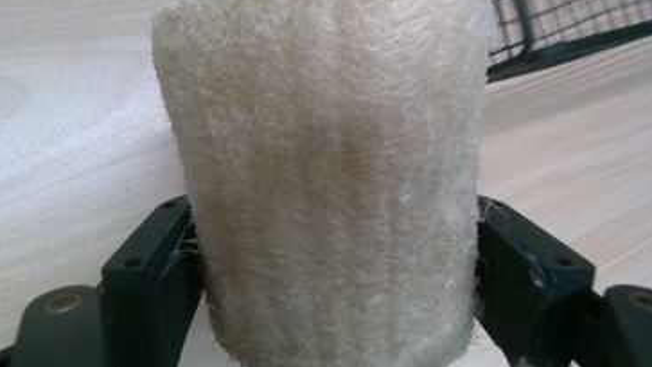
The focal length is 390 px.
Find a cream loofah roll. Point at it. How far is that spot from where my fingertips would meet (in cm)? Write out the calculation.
Where the fingertips would meet: pixel (324, 220), depth ≈ 11.4 cm
Cream loofah roll: pixel (324, 175), depth ≈ 5.1 cm
Forward = object depth - fingertip depth = 5.1 - 11.4 = -6.3 cm
Right of the fingertips ≈ -0.5 cm
Down from the fingertips ≈ -1.0 cm
Distance = sqrt(forward^2 + right^2 + down^2) = sqrt((-6.3)^2 + (-0.5)^2 + (-1.0)^2) = 6.4 cm
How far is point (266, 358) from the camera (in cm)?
6.1
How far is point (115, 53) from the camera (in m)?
0.144
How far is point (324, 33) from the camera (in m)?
0.045
